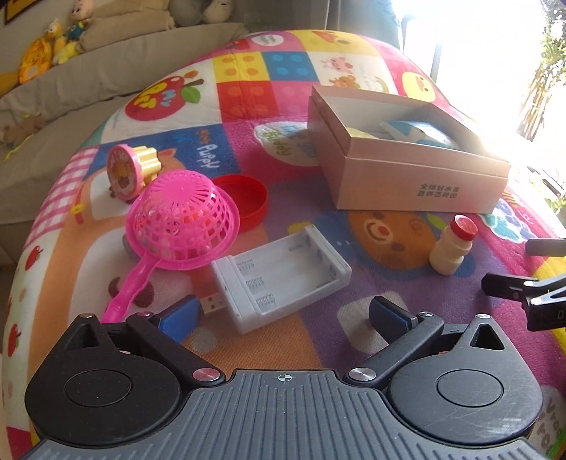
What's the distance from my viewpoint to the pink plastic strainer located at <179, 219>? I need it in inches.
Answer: 6.1 inches
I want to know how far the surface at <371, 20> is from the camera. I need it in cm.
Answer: 107.2 centimeters
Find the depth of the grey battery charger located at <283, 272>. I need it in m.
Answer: 0.154 meters
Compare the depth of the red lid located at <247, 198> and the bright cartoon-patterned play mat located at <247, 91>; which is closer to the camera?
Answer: the red lid
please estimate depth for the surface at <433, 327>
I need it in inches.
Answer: 3.2 inches
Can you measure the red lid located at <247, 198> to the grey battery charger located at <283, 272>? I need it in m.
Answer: 0.099 meters
